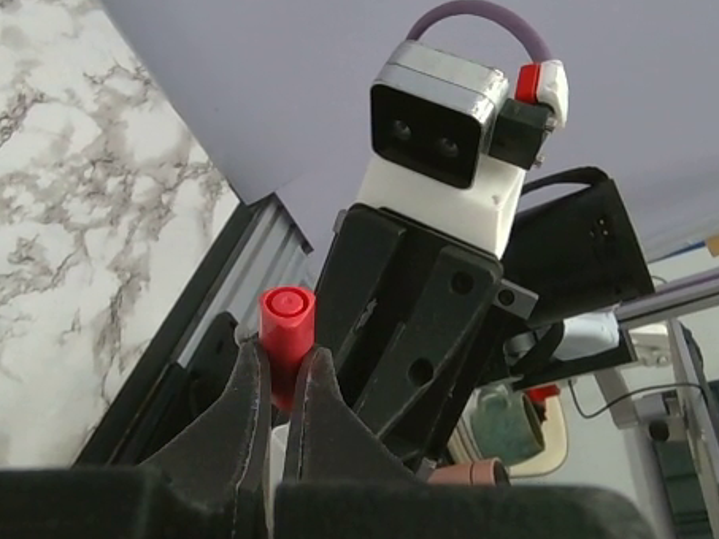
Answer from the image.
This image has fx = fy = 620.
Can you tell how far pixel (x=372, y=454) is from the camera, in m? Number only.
0.083
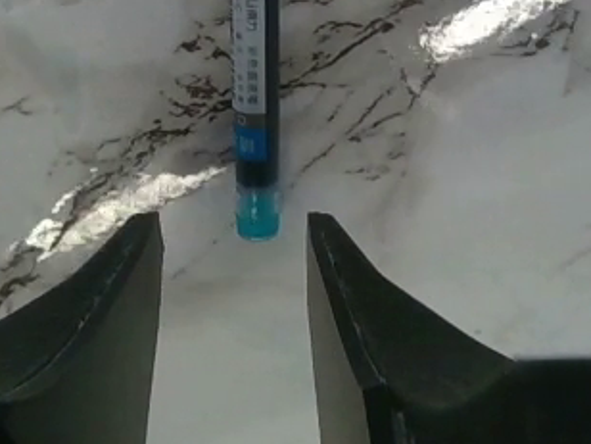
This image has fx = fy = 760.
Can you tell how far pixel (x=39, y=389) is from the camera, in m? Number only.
0.069
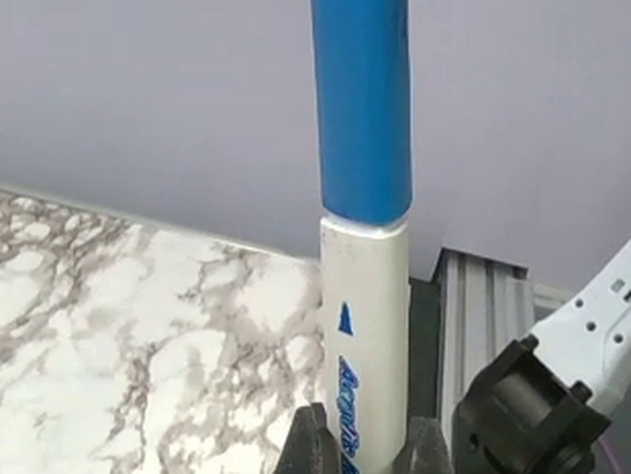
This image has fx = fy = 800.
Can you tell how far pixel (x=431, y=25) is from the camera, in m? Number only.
0.701
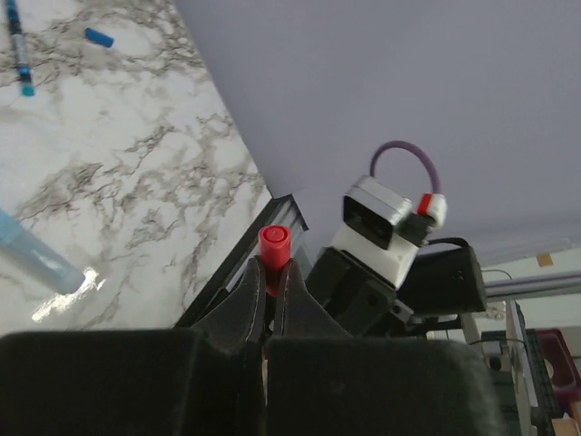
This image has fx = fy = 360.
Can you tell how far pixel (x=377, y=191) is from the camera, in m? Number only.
0.235
